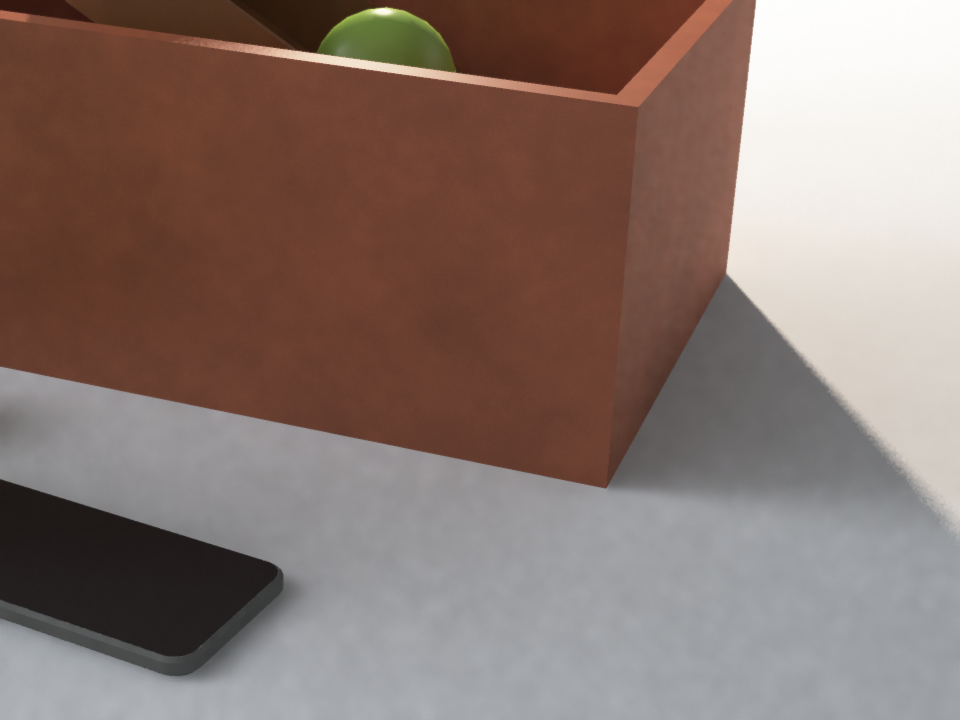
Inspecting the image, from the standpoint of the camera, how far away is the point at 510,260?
0.715 metres

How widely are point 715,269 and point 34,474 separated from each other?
1.253 feet

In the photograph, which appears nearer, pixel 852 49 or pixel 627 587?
pixel 627 587

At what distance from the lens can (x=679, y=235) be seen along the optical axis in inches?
31.71

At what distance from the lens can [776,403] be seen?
82.4 centimetres

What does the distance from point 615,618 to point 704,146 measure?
0.884 feet

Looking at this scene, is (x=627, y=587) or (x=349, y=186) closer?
(x=627, y=587)

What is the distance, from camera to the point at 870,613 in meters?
0.666

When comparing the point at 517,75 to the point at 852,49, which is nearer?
the point at 517,75

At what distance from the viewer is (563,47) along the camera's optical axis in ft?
3.060

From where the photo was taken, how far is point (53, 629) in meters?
0.626

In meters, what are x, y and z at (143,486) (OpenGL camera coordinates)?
(-0.142, -0.053, -0.729)

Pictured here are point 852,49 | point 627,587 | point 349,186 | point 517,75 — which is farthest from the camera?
point 852,49

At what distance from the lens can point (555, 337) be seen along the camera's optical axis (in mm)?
722

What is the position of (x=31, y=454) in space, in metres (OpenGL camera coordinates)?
(-0.194, -0.041, -0.750)

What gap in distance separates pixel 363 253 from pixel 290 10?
0.815ft

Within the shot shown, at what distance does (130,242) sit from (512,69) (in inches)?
10.57

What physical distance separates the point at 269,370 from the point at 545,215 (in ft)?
0.509

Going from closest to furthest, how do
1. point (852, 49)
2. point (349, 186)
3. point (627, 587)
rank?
point (627, 587) → point (349, 186) → point (852, 49)

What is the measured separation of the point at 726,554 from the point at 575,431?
85 millimetres

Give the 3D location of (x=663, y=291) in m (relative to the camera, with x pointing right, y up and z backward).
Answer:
(0.084, 0.031, -0.791)

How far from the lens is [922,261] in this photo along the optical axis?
3.264 feet

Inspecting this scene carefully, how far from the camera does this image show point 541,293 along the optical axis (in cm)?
71.6
